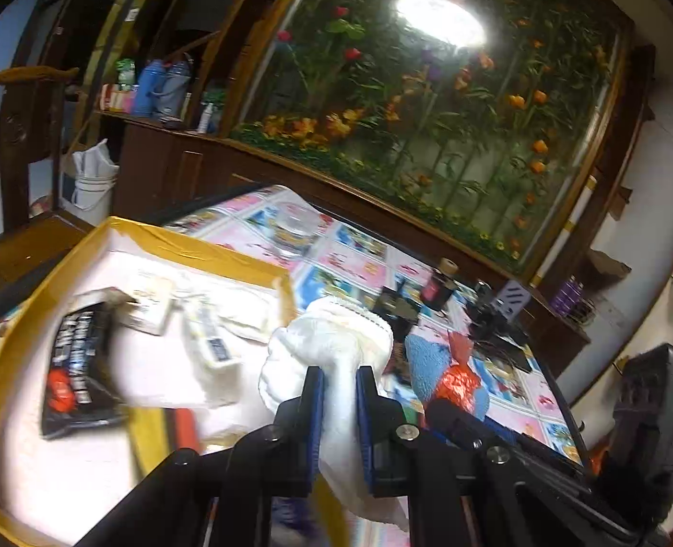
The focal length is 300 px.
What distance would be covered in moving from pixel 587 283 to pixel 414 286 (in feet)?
4.889

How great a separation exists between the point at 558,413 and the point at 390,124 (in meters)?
1.352

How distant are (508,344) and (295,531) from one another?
563 mm

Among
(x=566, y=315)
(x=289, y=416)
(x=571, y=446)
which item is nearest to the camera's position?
(x=289, y=416)

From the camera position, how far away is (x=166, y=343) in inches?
8.79

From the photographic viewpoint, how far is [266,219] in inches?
22.03

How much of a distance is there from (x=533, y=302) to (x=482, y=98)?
111.0cm

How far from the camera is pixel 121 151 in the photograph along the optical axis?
1288 millimetres

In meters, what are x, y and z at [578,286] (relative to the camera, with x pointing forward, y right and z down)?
(1.235, 1.349, 0.038)

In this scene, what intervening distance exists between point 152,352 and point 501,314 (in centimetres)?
59.5

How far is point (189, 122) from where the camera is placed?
4.434ft

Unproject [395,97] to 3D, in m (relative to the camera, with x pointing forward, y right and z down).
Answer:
(1.232, 0.283, -0.863)

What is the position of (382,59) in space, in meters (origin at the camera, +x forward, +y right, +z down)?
(1.156, 0.218, -1.054)

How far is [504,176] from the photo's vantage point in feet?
4.343

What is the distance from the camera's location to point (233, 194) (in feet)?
1.950

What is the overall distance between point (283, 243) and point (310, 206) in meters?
0.325

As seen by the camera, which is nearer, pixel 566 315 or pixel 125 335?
pixel 125 335

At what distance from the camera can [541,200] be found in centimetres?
131.4

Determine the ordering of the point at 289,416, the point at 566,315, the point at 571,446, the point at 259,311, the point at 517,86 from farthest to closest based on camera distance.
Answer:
the point at 566,315 > the point at 517,86 > the point at 571,446 > the point at 259,311 > the point at 289,416

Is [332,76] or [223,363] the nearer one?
[223,363]

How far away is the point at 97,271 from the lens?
0.240 meters

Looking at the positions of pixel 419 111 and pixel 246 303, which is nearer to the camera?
pixel 246 303

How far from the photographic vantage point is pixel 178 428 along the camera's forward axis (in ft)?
0.497
